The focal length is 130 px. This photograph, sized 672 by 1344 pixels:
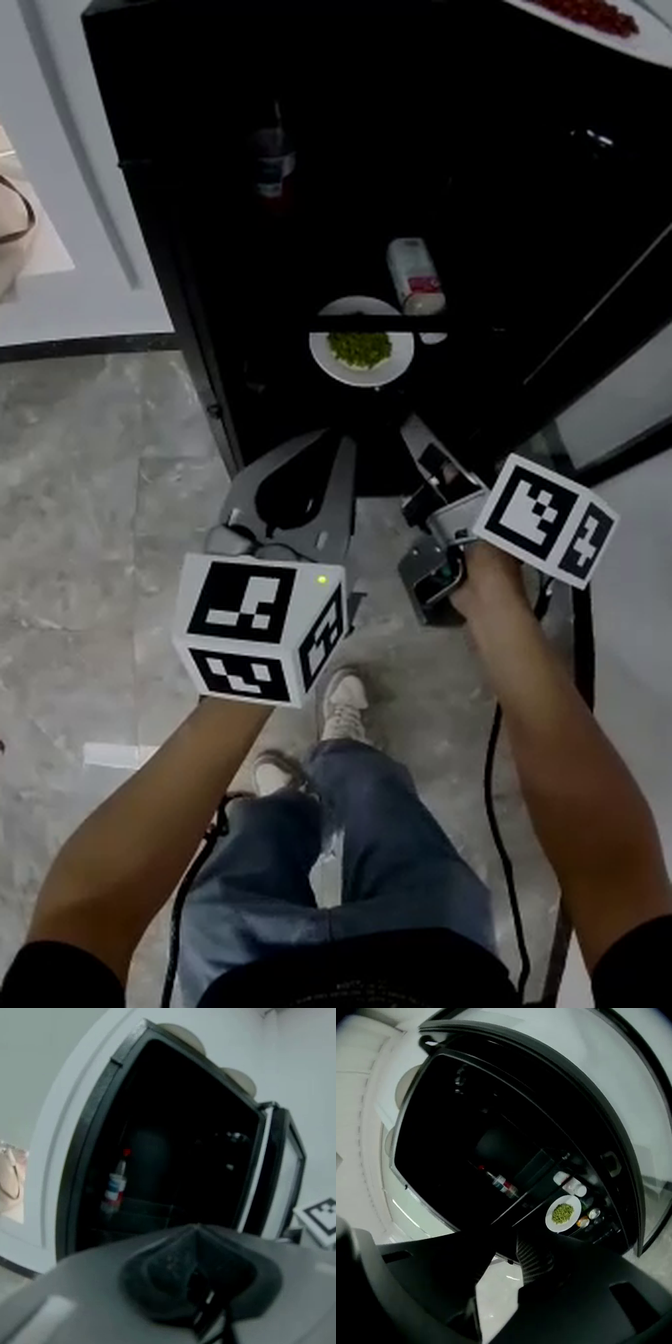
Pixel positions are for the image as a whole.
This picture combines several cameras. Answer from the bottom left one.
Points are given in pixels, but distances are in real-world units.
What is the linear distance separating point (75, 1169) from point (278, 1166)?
0.371 meters

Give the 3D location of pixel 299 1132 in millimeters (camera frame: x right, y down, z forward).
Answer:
(638, -201, 432)

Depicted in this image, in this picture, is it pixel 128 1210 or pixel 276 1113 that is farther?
pixel 128 1210

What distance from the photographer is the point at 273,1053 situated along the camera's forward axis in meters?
0.554

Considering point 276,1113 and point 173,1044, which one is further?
point 276,1113

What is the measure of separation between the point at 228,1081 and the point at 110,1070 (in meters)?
0.226

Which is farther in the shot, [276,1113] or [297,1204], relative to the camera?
[297,1204]

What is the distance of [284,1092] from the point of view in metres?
0.507

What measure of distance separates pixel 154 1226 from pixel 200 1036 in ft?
3.335

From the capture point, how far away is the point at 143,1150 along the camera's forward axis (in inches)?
19.36

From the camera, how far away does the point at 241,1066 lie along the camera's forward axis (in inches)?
23.83

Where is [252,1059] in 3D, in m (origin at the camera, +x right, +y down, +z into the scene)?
(0.572, -0.839, 0.619)

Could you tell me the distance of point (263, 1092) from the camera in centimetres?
62.7

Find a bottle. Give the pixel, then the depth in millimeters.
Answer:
(116, 1183), 426 millimeters

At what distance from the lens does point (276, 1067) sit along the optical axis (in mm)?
545

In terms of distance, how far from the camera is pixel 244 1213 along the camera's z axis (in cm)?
29.2

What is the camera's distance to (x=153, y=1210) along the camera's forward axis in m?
0.536

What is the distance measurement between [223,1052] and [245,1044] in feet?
0.984
